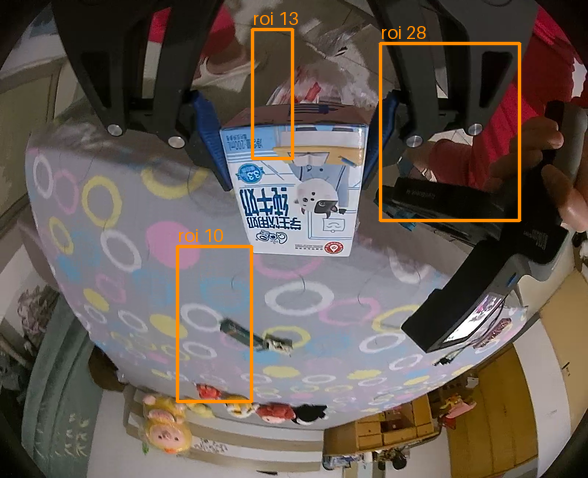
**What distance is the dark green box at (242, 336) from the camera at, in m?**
~0.449 m

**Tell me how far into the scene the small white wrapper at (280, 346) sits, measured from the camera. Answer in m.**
~0.472 m

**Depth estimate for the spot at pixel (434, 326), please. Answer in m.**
~0.111 m

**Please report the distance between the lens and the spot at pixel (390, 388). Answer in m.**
~0.765 m

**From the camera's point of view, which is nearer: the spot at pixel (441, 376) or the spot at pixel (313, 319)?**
The spot at pixel (313, 319)

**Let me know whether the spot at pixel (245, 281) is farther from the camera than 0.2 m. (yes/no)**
Yes

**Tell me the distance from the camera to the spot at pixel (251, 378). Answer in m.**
~0.679 m

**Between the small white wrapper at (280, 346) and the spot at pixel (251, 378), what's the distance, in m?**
~0.341 m

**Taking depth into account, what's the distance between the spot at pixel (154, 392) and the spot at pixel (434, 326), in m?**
~1.875 m

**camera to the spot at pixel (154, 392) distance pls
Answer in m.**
~1.167 m

